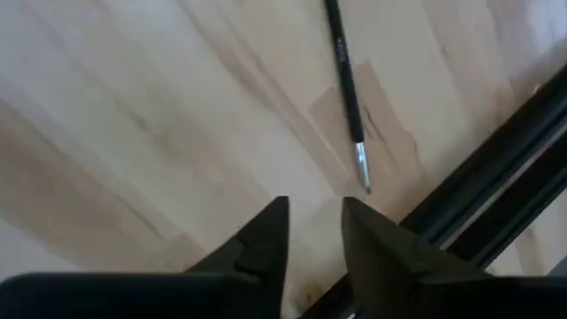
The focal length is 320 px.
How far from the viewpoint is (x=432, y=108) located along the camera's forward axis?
19.6 cm

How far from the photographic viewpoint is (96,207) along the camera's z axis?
0.464ft

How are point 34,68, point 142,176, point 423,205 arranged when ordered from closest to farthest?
point 34,68 → point 142,176 → point 423,205

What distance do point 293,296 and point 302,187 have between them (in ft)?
0.23

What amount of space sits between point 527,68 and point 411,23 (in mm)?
109

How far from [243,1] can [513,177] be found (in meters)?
0.22

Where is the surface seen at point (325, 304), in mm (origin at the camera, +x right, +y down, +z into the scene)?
(27, 92, 202)

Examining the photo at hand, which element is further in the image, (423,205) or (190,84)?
(423,205)

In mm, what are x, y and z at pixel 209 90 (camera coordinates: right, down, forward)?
(-34, -31, 145)

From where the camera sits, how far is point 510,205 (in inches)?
9.25

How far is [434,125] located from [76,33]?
0.19 m

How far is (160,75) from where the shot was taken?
0.14 metres

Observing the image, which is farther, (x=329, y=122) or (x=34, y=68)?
(x=329, y=122)

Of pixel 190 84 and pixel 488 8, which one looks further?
pixel 488 8

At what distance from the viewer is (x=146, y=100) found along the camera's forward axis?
5.36 inches

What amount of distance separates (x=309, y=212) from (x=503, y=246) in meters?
0.17

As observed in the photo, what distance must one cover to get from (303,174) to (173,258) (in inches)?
3.15

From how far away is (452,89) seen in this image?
19.7 cm

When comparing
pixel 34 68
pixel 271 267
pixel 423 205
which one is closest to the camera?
pixel 271 267

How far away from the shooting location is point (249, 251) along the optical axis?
0.220 feet

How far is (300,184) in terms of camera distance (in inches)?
6.94

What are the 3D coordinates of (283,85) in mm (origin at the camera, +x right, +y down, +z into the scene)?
(0, -36, 157)

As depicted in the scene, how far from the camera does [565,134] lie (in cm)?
23.5
